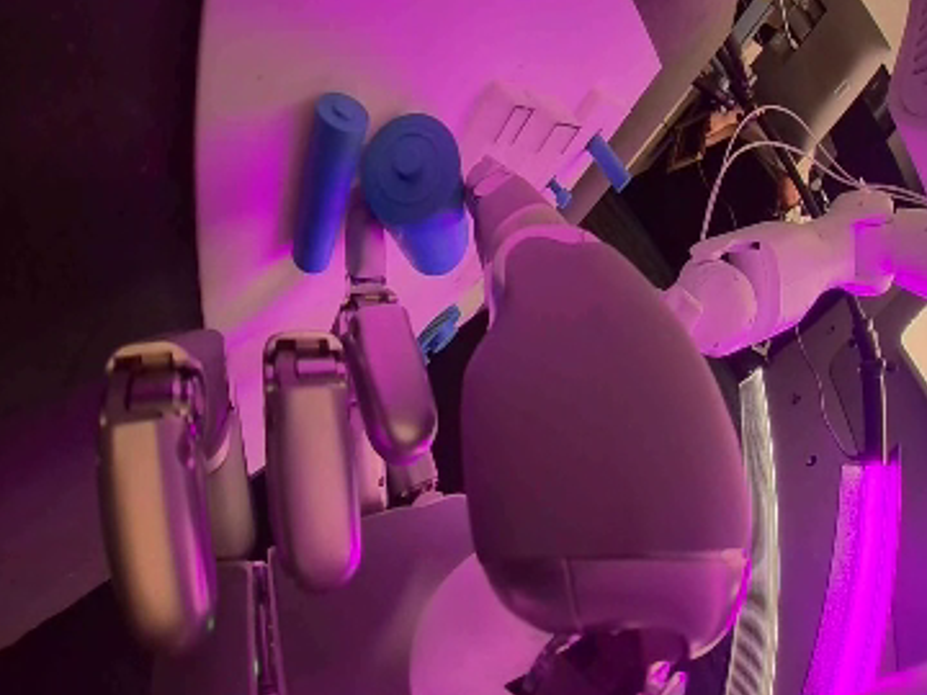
<question>how far away is the blue cylinder at (330, 181) from the camera in this shot
In mm, please.</question>
<answer>Approximately 89 millimetres</answer>
<question>How long is the blue cylinder at (330, 181) please? In mm, please.</question>
<answer>Approximately 50 millimetres</answer>
